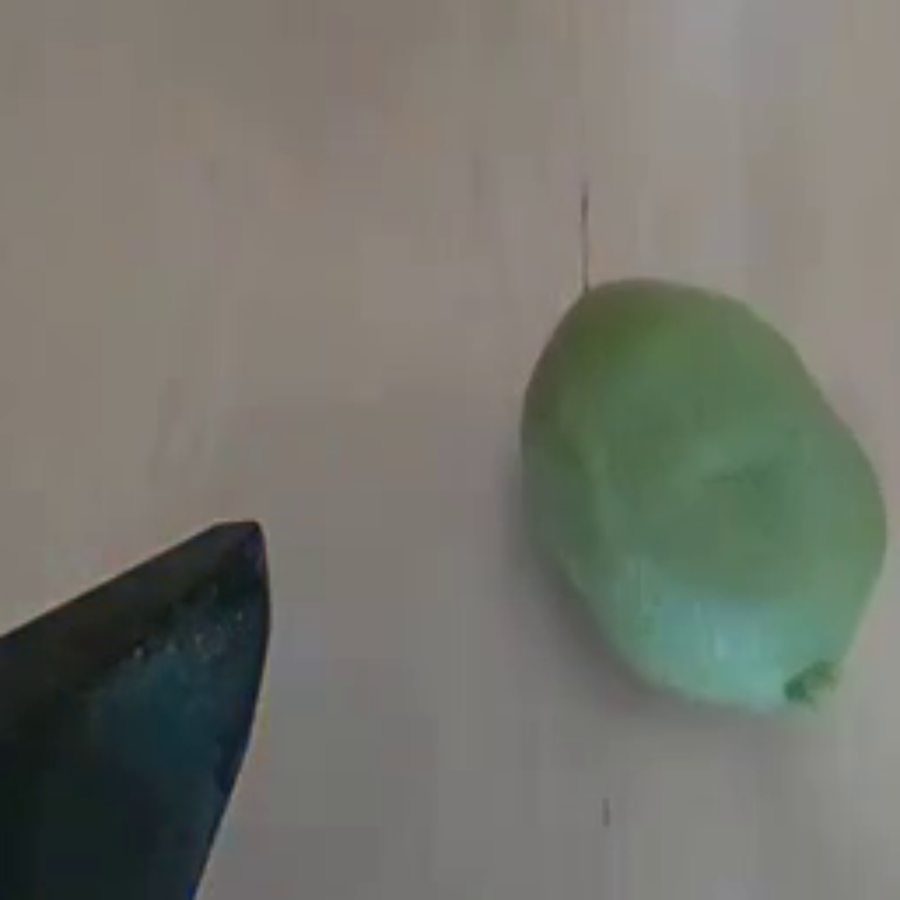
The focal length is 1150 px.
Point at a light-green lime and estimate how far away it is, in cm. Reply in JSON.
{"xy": [698, 492], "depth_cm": 13.8}
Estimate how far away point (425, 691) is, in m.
0.164
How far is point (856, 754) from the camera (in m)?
0.163
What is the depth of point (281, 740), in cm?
16.1
